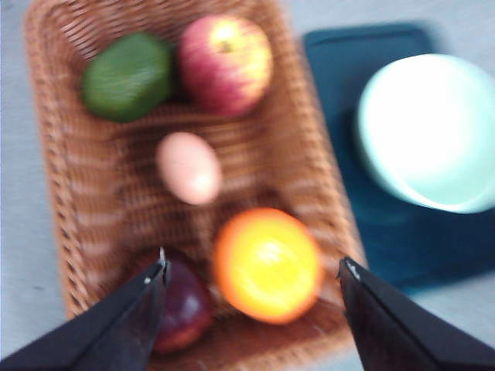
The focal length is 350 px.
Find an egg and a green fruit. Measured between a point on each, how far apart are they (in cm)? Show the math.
Egg: at (189, 169), depth ~ 26.5 cm
Green fruit: at (128, 79), depth ~ 25.8 cm
Offset across the image ~ 7.9 cm
Depth offset = 26.5 - 25.8 = 0.7 cm
Distance = sqrt(offset across the image**2 + depth offset**2) = sqrt(7.9**2 + 0.7**2) = 7.9 cm
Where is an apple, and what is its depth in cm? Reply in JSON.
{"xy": [226, 62], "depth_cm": 25.6}
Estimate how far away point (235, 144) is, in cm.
31.9
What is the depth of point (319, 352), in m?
0.241
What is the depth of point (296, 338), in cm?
24.9
